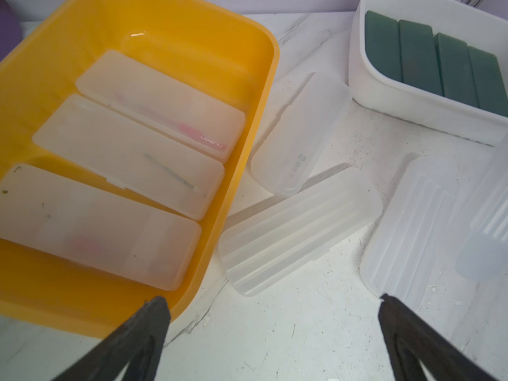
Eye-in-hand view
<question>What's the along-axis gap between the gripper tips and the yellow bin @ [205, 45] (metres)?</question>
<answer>Approx. 0.320m.</answer>
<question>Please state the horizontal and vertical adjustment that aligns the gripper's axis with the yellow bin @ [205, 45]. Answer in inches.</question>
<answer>Left: 4.3in / up: 4.8in.</answer>
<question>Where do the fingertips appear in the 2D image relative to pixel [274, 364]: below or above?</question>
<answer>Above.</answer>
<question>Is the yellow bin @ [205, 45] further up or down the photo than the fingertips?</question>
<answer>Up.</answer>
